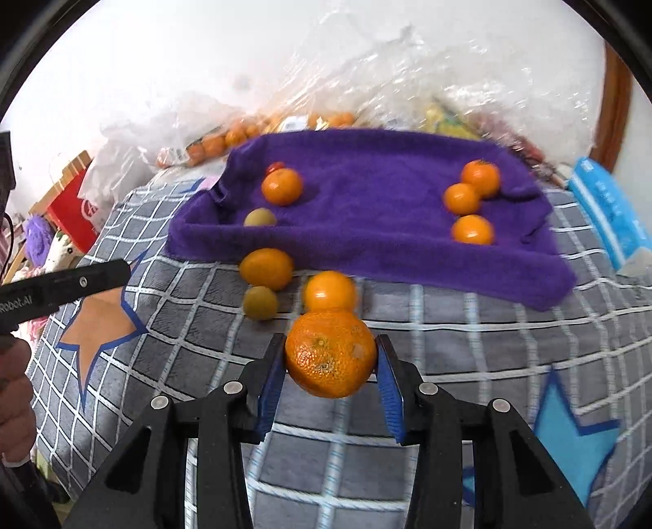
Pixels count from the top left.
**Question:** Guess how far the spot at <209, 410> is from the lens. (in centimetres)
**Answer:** 6.2

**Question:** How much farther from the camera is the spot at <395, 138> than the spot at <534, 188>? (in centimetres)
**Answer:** 11.4

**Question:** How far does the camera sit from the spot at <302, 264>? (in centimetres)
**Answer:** 18.9

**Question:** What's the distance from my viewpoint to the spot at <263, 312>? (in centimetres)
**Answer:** 16.6

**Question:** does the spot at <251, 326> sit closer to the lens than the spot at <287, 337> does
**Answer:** No

